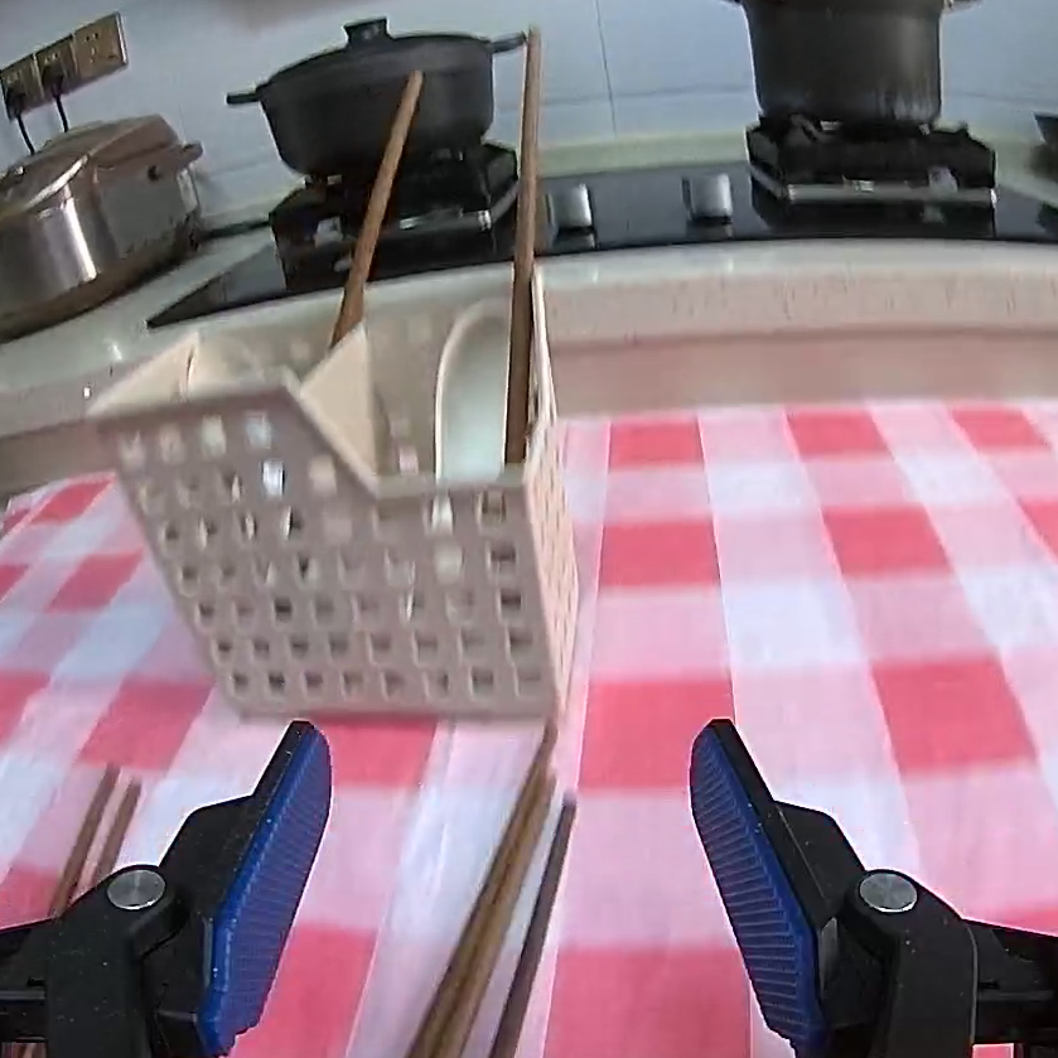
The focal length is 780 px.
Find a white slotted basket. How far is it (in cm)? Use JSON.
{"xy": [336, 578], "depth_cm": 25.8}
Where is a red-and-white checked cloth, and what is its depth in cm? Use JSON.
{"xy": [966, 629], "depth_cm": 28.3}
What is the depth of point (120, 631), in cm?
38.9
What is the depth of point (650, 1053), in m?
0.175
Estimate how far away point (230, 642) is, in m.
0.286
